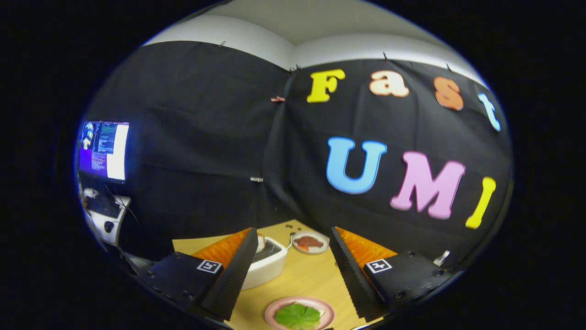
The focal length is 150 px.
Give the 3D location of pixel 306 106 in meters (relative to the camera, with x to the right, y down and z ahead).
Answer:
(0.069, -0.553, 1.031)

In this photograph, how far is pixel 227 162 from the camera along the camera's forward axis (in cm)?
92.9

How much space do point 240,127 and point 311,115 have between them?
511mm

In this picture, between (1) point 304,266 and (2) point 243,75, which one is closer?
(1) point 304,266

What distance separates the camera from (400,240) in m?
0.539

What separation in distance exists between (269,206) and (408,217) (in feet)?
3.228

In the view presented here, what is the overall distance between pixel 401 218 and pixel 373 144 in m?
0.455

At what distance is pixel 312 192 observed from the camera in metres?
0.936

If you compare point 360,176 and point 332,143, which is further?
point 332,143

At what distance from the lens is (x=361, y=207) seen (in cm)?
71.2

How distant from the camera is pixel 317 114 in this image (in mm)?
958

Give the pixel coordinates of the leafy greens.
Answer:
[297, 316]

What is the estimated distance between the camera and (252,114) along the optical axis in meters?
1.006

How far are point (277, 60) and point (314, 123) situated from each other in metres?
0.888

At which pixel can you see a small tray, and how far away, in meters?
(310, 242), 0.669 meters

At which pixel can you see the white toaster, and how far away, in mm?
[265, 264], 320 mm

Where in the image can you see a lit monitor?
[104, 150]

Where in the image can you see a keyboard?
(104, 208)

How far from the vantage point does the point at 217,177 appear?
0.887 metres

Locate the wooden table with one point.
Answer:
(297, 279)

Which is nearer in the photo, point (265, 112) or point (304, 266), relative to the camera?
point (304, 266)

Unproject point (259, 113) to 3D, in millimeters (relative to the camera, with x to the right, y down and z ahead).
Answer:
(-287, -501, 1051)

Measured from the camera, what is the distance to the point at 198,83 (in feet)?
2.093
